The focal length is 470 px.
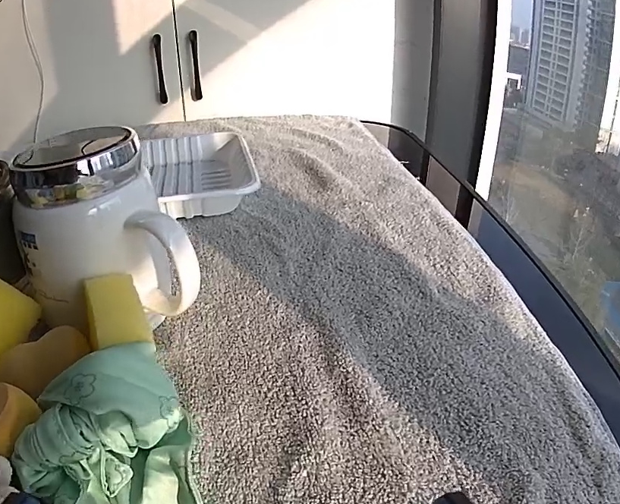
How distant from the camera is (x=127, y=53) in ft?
2.390

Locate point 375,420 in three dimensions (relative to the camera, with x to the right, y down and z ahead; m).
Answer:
(0.034, 0.082, 0.219)

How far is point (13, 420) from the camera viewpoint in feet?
0.504

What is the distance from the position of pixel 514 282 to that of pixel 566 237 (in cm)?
55.9

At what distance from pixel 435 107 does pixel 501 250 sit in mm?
496

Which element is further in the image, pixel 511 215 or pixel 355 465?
pixel 511 215

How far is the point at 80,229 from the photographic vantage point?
8.60 inches

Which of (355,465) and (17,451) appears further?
(355,465)

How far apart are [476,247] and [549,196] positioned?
559 mm

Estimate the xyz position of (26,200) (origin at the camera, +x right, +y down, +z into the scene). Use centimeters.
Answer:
(-14.7, -3.5, 21.4)

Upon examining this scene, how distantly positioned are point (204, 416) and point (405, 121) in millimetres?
777

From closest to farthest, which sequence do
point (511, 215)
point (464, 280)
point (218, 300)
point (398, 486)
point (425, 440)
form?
point (398, 486) → point (425, 440) → point (218, 300) → point (464, 280) → point (511, 215)

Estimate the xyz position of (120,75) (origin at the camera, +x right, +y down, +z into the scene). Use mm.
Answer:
(-317, -333, 746)

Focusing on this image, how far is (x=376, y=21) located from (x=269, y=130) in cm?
32.7

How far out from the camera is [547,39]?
2.336 ft

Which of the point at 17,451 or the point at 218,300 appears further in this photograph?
the point at 218,300

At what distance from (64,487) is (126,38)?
0.774m

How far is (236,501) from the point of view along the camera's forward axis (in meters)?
0.179

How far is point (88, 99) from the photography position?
2.466 feet

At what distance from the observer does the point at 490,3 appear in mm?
699

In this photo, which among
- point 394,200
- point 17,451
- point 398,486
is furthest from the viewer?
point 394,200

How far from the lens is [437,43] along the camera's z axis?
0.773 meters

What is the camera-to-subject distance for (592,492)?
0.608 feet
